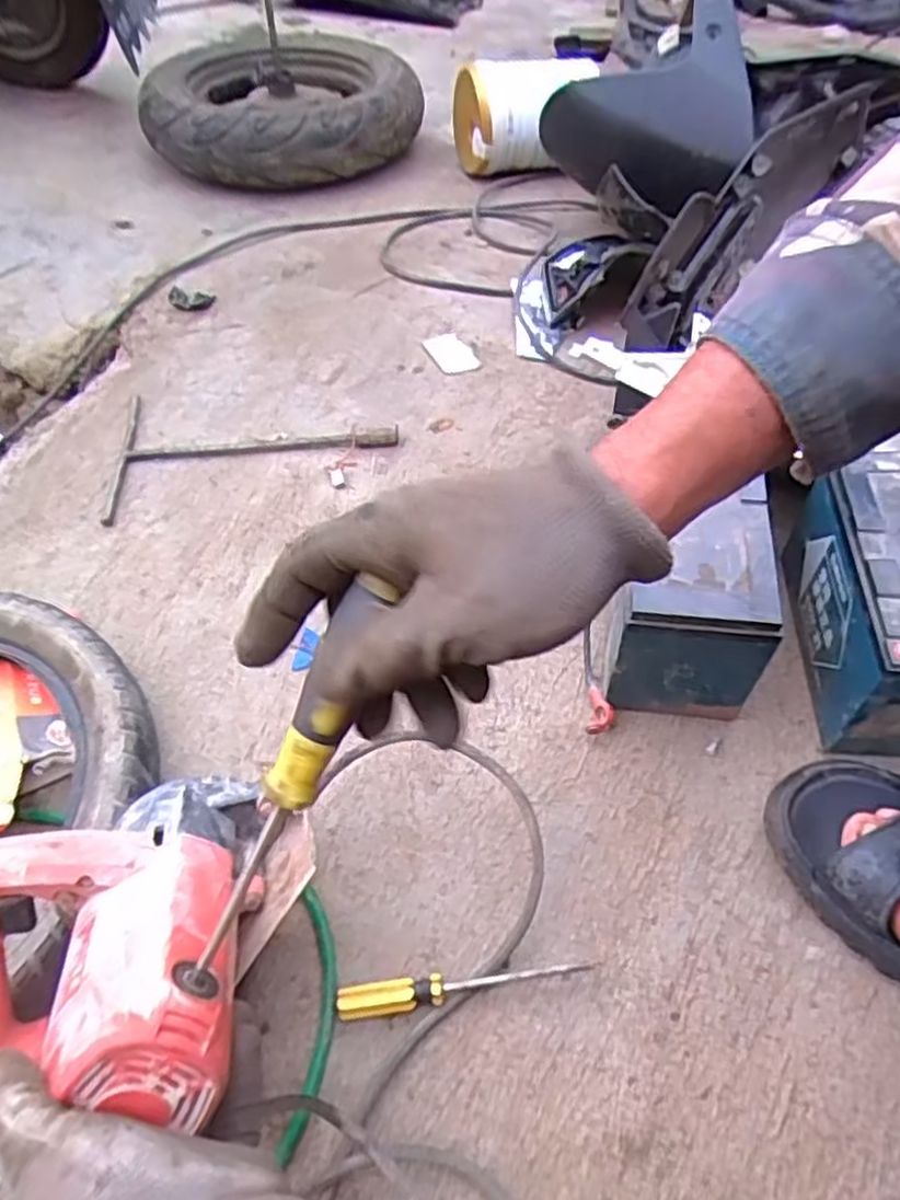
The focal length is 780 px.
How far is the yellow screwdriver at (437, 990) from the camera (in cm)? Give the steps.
Edges: (336, 1005), (595, 966)
Physical size parallel to the image plane: about 16.5 cm
Size in pixels = sqrt((595 - 336)^2 + (1005 - 966)^2) = 262 px
Depth = focal length * physical size / size in pixels = 780 * 16.5 / 262 = 49.1 cm
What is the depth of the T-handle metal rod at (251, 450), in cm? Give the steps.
Edges: (102, 515), (399, 433)
Physical size parallel to the image plane: about 31.2 cm
Size in pixels = sqrt((399 - 102)^2 + (515 - 433)^2) = 308 px
Depth = focal length * physical size / size in pixels = 780 * 31.2 / 308 = 79.0 cm
